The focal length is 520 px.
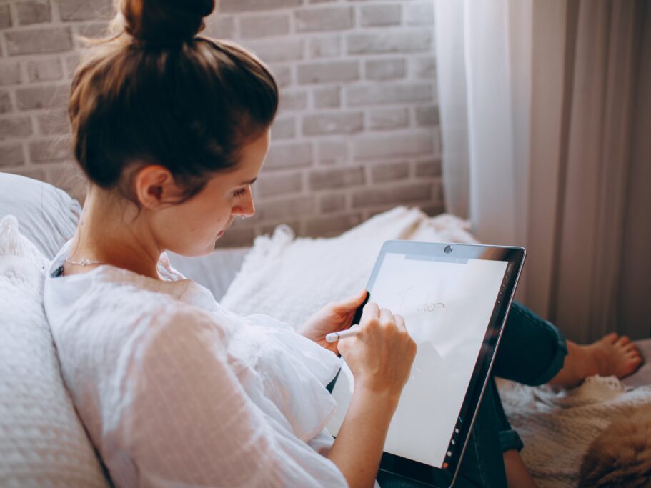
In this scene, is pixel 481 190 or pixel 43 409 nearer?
pixel 43 409

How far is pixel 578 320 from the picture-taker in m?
1.49

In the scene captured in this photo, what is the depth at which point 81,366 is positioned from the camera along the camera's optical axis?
1.71 feet

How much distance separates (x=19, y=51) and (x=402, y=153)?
1192 millimetres

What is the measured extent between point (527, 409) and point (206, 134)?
35.7 inches

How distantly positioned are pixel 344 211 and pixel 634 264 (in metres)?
0.87

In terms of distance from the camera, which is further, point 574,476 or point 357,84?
point 357,84

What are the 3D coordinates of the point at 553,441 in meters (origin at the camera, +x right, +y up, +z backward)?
(0.44, -0.38, -1.00)

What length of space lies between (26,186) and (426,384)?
2.68 ft

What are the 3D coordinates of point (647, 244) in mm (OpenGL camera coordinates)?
(860, 0, -1384)

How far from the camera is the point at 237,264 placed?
1.39m

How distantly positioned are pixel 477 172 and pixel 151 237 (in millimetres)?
1069

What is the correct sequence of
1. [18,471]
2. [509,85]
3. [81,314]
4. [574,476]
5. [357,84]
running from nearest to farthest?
[18,471]
[81,314]
[574,476]
[509,85]
[357,84]

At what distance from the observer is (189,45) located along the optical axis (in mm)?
560

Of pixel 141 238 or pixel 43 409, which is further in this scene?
pixel 141 238

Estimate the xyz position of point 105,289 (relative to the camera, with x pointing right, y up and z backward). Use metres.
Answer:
(-0.23, -0.05, -0.54)

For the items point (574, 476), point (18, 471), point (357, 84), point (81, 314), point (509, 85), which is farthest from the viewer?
point (357, 84)

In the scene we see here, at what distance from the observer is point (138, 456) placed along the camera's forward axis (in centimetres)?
48

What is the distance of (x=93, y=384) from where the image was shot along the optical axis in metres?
0.52

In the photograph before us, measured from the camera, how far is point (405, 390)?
0.75m

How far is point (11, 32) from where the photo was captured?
4.75 ft

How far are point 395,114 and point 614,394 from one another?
1.03 metres

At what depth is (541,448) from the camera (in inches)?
38.3
